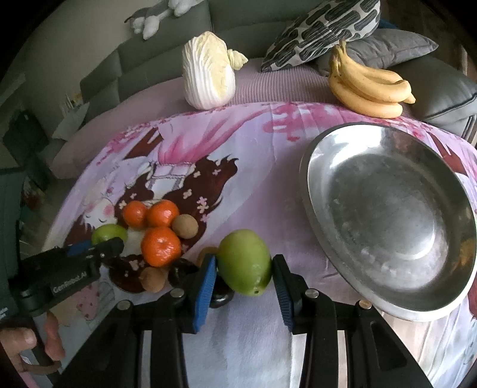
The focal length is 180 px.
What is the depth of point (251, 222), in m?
0.176
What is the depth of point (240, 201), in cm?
19.4
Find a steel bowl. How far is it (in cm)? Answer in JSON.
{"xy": [388, 221], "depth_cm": 14.3}
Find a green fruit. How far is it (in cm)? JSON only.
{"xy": [245, 262], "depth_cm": 11.1}
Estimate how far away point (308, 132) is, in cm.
23.2
